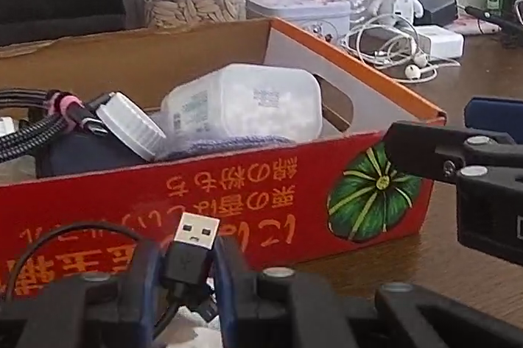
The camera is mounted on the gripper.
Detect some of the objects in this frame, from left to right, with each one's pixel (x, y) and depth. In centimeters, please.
clear plastic container: [239, 100]; 27.6 cm
white plastic adapter: [438, 43]; 56.6 cm

